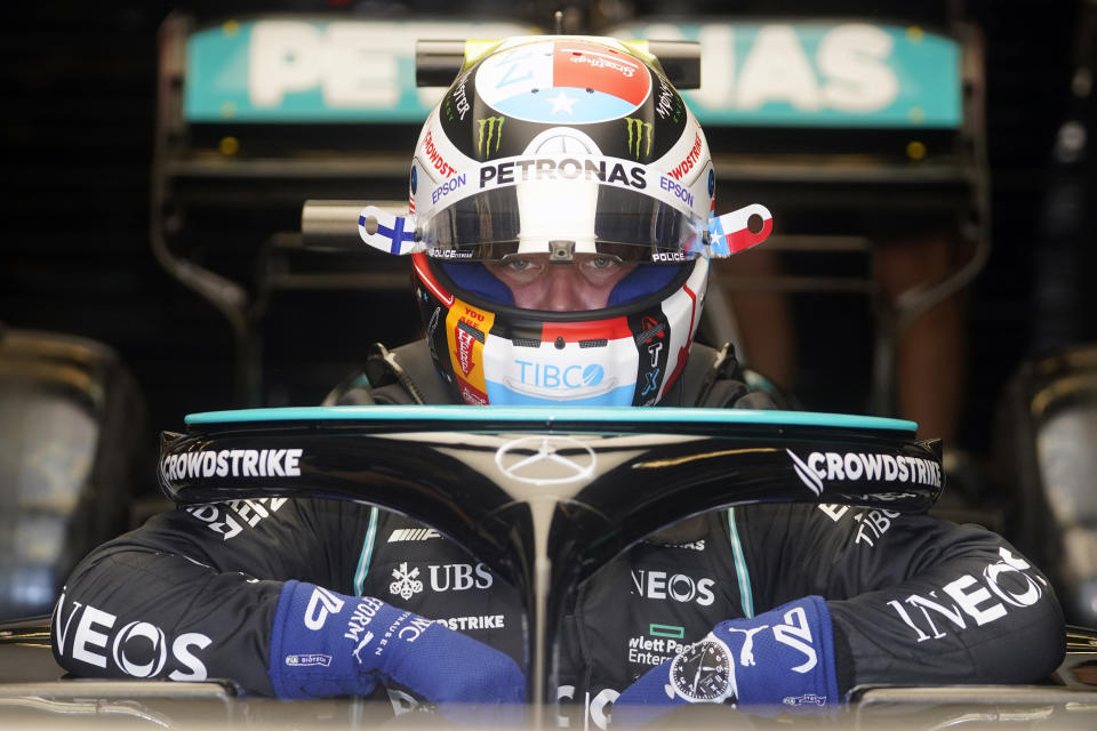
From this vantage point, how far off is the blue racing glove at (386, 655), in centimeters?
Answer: 161
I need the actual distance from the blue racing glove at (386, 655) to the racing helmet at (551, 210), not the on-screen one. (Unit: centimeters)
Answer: 45
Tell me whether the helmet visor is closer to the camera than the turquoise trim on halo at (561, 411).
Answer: No
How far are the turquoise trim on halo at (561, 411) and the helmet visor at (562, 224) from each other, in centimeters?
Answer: 31
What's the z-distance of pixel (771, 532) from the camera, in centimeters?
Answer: 187
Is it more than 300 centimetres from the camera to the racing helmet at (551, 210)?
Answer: No
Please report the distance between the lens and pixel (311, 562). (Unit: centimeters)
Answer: 186
